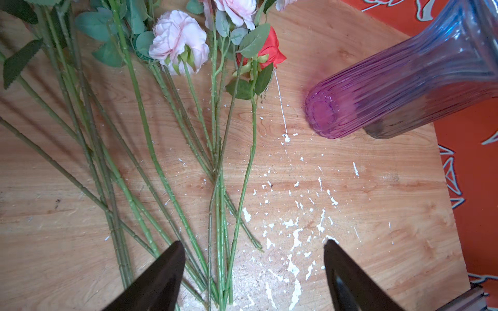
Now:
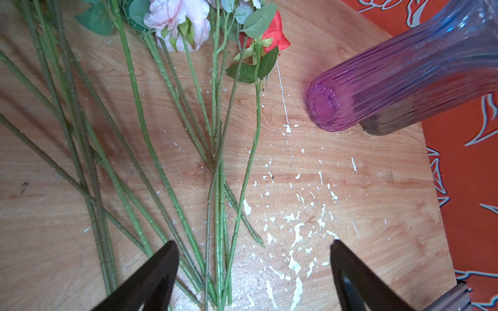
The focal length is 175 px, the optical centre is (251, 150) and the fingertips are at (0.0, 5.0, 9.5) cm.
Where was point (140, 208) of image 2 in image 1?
[150, 219]
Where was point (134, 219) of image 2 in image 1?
[145, 229]
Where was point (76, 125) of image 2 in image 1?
[95, 150]
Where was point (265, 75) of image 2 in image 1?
[262, 90]
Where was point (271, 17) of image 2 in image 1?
[266, 36]
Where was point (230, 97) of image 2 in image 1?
[229, 114]
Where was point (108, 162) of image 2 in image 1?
[122, 180]
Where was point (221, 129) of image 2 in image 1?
[220, 145]
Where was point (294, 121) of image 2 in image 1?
[293, 130]
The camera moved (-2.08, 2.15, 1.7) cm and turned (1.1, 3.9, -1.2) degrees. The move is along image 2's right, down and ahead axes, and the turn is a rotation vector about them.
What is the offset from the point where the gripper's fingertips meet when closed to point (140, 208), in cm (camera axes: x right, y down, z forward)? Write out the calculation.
In image 1: (150, 219)
Lens distortion: small, but non-square pixels can throw off triangulation
Estimated depth ~ 17.6 cm
Right of the camera ~ -11.3 cm
Down from the camera ~ 5.5 cm
From the fingertips = (right, down, depth) - fingertips = (-11.3, 5.5, 17.6) - (0.0, 5.0, 9.5) = (-11.3, 0.5, 8.1) cm
Would closing now pinch that exact spot? no
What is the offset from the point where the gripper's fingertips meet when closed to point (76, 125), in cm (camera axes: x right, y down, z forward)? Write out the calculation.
In image 1: (95, 150)
Lens distortion: small, but non-square pixels can throw off triangulation
Estimated depth ~ 15.8 cm
Right of the camera ~ -16.0 cm
Down from the camera ~ -2.1 cm
From the fingertips = (right, down, depth) - fingertips = (-16.0, -2.1, 15.8) - (0.0, 5.0, 9.5) = (-16.0, -7.1, 6.3) cm
Would closing now pinch that exact spot? no
